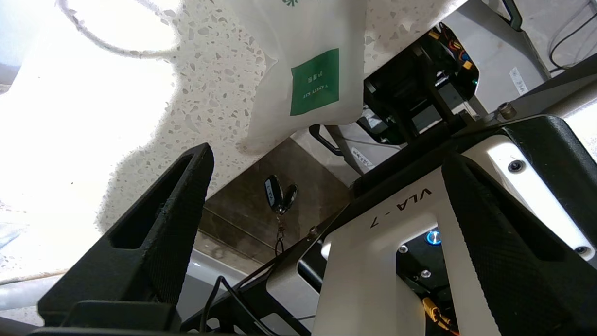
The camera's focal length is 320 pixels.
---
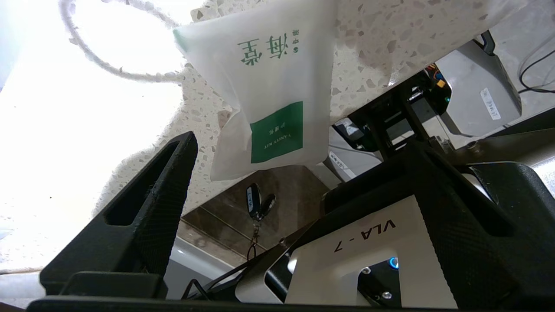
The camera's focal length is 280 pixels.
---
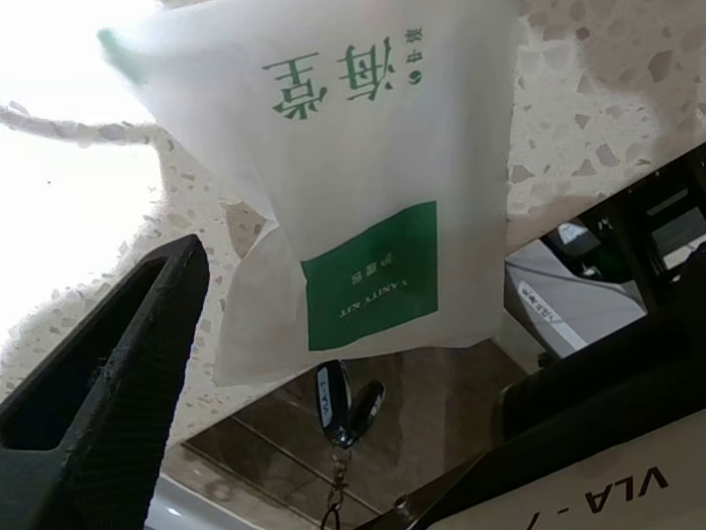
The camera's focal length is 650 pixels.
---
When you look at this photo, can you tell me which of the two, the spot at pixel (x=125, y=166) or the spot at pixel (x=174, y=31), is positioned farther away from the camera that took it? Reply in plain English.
That would be the spot at pixel (x=125, y=166).

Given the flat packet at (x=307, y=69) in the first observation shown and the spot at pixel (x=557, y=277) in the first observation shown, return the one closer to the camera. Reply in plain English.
The spot at pixel (x=557, y=277) in the first observation shown is closer to the camera.

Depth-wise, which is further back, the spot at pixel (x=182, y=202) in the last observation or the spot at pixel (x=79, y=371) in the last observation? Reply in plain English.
The spot at pixel (x=182, y=202) in the last observation sits farther back.

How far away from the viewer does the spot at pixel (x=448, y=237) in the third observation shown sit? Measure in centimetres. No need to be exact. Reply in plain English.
13 cm, roughly.

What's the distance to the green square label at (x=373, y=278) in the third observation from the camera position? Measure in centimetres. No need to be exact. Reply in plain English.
Roughly 13 cm from the viewpoint.

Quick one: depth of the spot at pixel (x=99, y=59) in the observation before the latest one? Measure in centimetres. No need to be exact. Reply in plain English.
Somewhere near 13 cm.

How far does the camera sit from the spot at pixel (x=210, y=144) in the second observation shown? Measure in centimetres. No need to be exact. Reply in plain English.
I'd say 17 cm.

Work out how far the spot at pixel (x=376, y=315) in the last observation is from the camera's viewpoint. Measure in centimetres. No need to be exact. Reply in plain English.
The camera is 13 cm from the spot at pixel (x=376, y=315) in the last observation.

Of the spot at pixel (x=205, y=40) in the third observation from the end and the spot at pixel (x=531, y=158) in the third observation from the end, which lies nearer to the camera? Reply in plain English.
Pretty sure it's the spot at pixel (x=205, y=40) in the third observation from the end.

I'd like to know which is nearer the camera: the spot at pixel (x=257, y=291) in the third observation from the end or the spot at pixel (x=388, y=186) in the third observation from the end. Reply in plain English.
Closer: the spot at pixel (x=388, y=186) in the third observation from the end

